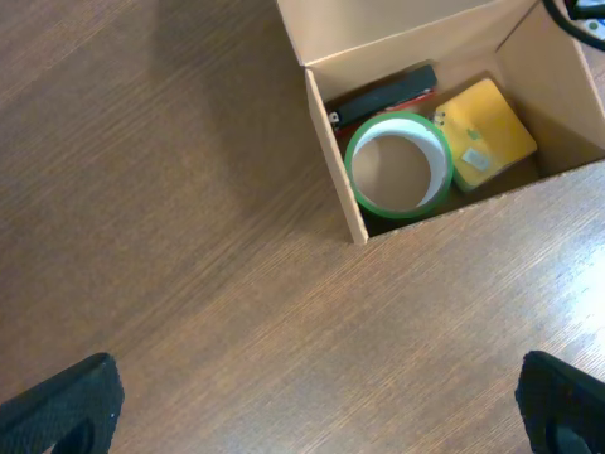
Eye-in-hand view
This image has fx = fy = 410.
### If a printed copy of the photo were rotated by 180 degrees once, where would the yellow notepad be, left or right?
left

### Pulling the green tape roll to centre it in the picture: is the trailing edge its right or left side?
right

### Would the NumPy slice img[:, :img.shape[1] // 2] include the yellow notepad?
no

